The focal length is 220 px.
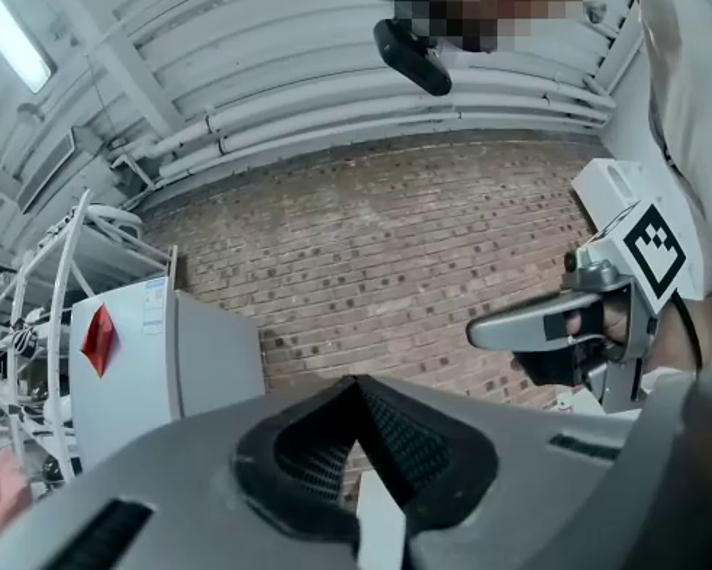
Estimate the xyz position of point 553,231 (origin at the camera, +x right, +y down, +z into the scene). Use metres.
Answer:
(1.247, -0.321, 1.097)

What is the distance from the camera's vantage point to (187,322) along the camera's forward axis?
0.503 metres

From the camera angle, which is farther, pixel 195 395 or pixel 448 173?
pixel 448 173

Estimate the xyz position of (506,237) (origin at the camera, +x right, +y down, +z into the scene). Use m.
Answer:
(0.860, -0.263, 1.097)

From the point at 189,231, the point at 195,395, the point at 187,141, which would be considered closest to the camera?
the point at 195,395

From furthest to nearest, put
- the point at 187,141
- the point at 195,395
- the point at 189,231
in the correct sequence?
1. the point at 189,231
2. the point at 187,141
3. the point at 195,395

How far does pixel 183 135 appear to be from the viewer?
900 millimetres

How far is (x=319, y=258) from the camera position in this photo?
110.4 cm

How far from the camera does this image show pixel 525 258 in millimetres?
1058

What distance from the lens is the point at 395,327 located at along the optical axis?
0.996 m

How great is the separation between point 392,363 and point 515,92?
207.2 centimetres

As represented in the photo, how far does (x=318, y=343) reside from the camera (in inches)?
39.05

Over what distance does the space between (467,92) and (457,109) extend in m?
0.141

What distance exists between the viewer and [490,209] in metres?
1.150

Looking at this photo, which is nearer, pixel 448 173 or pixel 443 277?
pixel 443 277

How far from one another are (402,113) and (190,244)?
5.238ft

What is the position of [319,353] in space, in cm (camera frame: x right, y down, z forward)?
(-16.4, 31.3, 97.9)

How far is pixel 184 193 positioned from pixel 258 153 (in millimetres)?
670

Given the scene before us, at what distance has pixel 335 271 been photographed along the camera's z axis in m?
1.081

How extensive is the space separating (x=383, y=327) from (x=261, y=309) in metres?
0.603

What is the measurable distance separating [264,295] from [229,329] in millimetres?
370

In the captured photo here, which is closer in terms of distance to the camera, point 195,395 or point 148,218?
point 195,395

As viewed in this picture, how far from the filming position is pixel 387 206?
117.4cm
